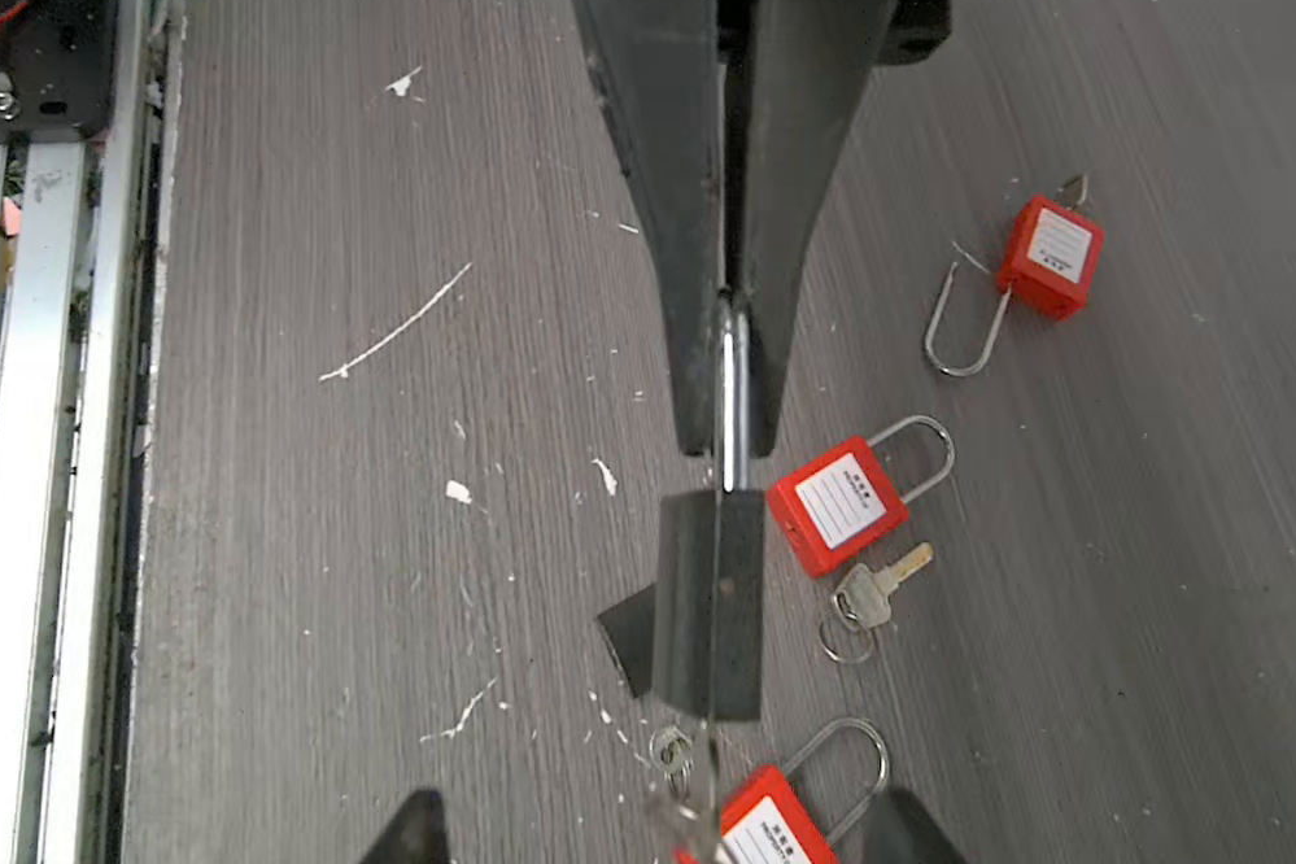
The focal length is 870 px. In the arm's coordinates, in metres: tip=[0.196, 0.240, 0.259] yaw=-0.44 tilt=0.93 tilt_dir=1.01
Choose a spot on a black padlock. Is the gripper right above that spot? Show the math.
Black padlock: pixel (711, 600)
Spot straight below the gripper: (542, 798)
Gap right in the picture ≈ 0.011 m
Gap up in the picture ≈ 0.026 m
Picture right, in the arm's axes = (cos(yaw), sin(yaw)) = (cos(-0.44), sin(-0.44)) = (0.905, -0.426)
Picture up, in the arm's axes = (-sin(yaw), cos(yaw)) = (0.426, 0.905)
Move = gap right × picture right + gap up × picture up = 0.011 × (0.905, -0.426) + 0.026 × (0.426, 0.905) = (0.021, 0.019) m
Target = tip + move = (0.196, 0.240) + (0.021, 0.019) = (0.217, 0.259) m
Distance to move = √(0.021² + 0.019²) = 0.028 m
Lined up (within 0.02 m)? 0.028 ≥ 0.02, so no
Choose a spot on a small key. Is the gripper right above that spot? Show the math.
Small key: pixel (698, 801)
Spot straight below the gripper: (542, 798)
Gap right in the picture ≈ 0.058 m
Gap up in the picture ≈ -0.001 m
Picture right, in the arm's axes = (cos(yaw), sin(yaw)) = (cos(-0.44), sin(-0.44)) = (0.905, -0.426)
Picture up, in the arm's axes = (-sin(yaw), cos(yaw)) = (0.426, 0.905)
Move = gap right × picture right + gap up × picture up = 0.058 × (0.905, -0.426) + (-0.001) × (0.426, 0.905) = (0.052, -0.026) m
Target = tip + move = (0.196, 0.240) + (0.052, -0.026) = (0.248, 0.214) m
Distance to move = √(0.052² + (-0.026)²) = 0.058 m
Lined up (within 0.02 m)? 0.058 ≥ 0.02, so no
